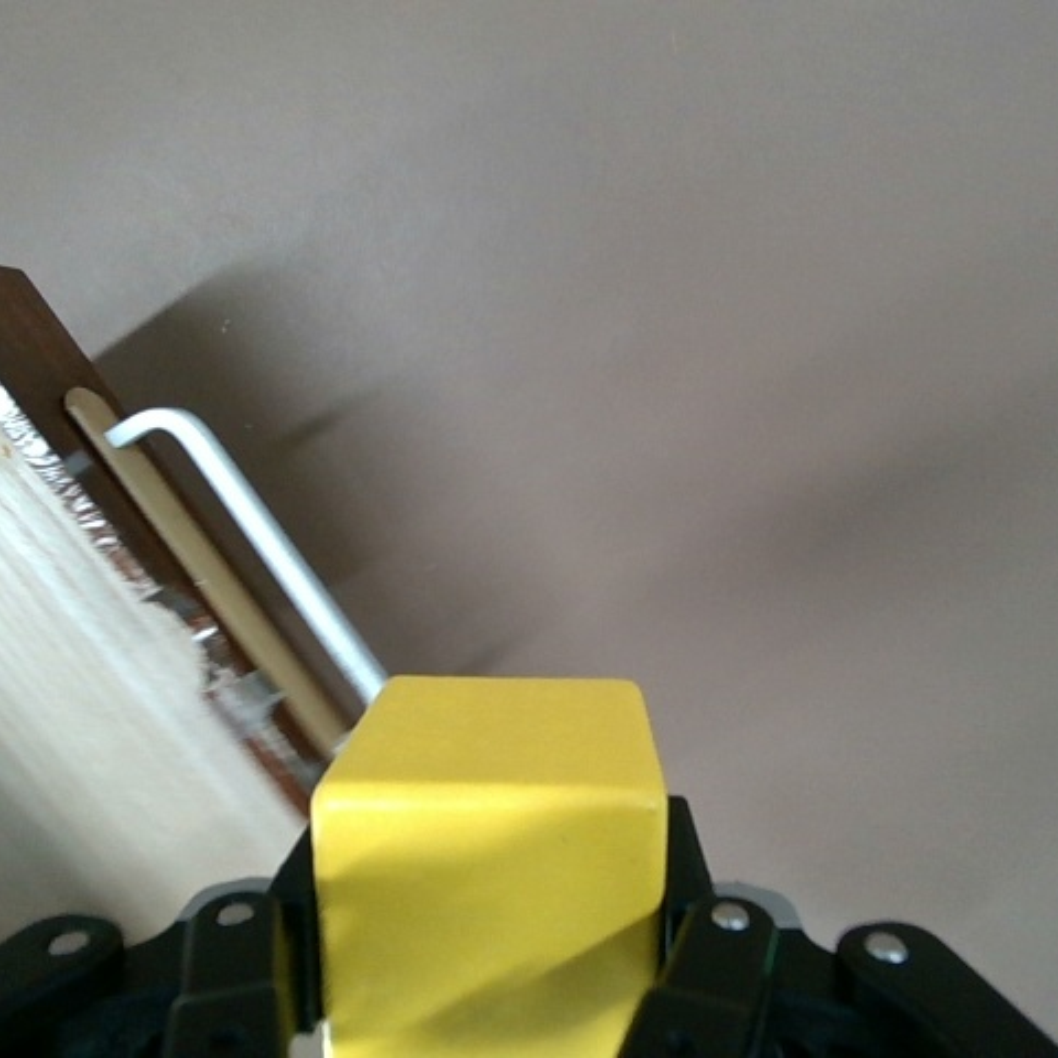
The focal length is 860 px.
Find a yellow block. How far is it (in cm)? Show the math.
Pixel: (490, 810)
Edge pixels: (316, 867), (664, 867)
Size in the image = 664 - 316 = 348 px
Physical size ≈ 5.3 cm
Distance from the camera = focal length · physical size / size in the image = 860 · 5.3 / 348 = 13.1 cm
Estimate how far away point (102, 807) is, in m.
0.402
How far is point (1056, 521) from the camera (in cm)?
49.6
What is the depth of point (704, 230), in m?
0.454
